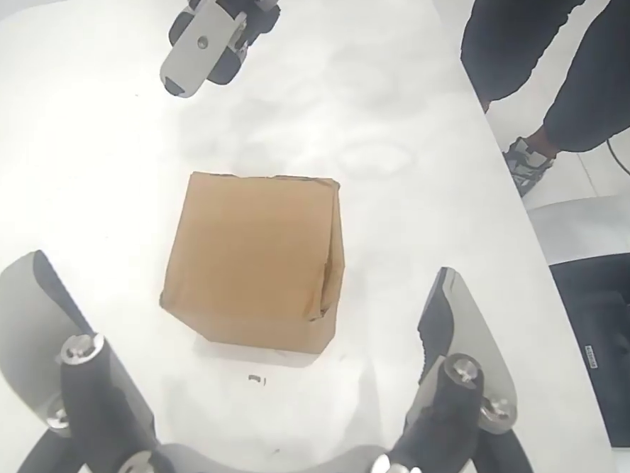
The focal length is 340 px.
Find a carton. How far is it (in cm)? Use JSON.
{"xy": [255, 265], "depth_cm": 16.4}
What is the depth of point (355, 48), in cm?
35.8
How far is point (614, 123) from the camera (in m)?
0.676
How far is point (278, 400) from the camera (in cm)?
21.4
